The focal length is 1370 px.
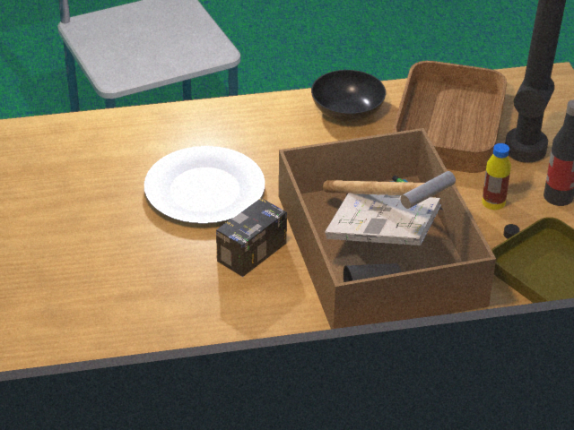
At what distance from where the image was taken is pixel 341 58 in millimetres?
4785

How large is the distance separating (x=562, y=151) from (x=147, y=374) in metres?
0.979

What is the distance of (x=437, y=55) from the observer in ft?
15.764

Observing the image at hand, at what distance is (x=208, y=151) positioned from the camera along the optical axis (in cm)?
284.6

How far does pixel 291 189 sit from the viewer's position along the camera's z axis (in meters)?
2.625

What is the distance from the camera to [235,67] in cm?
398.7

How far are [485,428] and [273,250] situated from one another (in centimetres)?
52.9

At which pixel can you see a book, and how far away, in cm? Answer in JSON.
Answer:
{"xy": [382, 219], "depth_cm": 253.4}

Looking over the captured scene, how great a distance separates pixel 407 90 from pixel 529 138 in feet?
0.979

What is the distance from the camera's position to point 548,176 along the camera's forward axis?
8.966ft

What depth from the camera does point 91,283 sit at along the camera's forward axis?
2.566 metres

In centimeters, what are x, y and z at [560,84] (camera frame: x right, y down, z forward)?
(61.3, -29.3, 307.3)

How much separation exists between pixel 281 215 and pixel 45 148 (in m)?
0.588

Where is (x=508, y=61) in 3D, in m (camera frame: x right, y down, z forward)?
(0.773, -0.538, 4.785)

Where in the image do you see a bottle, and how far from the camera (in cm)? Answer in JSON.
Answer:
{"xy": [497, 178], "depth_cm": 268.9}

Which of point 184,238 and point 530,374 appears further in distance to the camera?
point 184,238

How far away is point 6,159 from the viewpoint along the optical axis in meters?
2.844

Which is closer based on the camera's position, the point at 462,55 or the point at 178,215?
the point at 178,215

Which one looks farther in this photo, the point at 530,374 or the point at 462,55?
the point at 462,55
